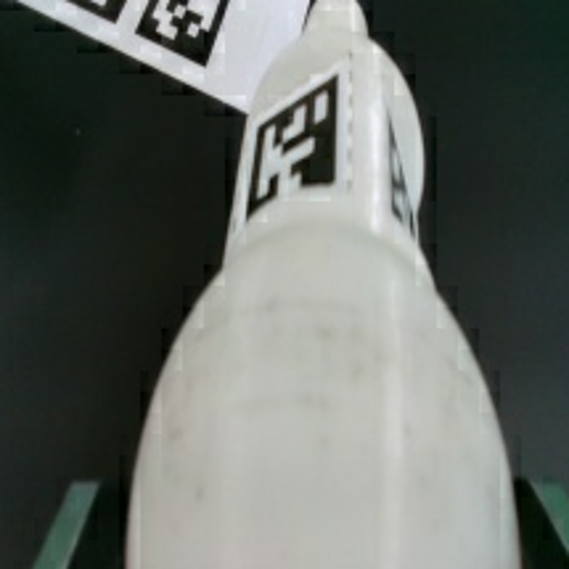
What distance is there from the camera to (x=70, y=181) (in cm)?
22.6

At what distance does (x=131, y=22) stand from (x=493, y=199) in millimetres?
226

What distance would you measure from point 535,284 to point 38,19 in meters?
0.303

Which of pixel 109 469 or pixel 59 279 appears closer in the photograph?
pixel 109 469

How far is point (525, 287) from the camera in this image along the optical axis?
21.6 centimetres

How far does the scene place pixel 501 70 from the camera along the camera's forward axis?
26.5cm

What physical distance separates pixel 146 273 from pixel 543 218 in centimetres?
21.4

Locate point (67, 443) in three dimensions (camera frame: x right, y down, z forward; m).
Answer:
(-0.094, 0.039, 0.184)

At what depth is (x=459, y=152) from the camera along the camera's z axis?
243mm

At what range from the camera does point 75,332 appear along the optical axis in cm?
20.0

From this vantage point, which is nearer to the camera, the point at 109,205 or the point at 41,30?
the point at 109,205

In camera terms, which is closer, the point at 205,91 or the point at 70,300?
the point at 70,300

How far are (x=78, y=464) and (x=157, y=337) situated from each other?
0.146 ft

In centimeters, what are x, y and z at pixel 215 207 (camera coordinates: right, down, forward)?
(-3.7, -2.3, 22.4)

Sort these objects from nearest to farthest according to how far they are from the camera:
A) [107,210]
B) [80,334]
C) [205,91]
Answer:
[80,334] → [107,210] → [205,91]

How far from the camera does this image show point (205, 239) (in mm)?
218

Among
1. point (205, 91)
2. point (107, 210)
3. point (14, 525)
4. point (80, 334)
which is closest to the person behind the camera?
point (14, 525)

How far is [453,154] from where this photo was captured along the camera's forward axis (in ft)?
0.794

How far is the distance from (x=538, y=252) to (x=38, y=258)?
0.259 m

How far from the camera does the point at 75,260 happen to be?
0.693 ft

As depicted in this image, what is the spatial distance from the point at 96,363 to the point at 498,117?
238 millimetres

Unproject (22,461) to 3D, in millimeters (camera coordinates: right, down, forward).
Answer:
(-111, 42, 180)

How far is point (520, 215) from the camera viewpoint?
0.756 ft
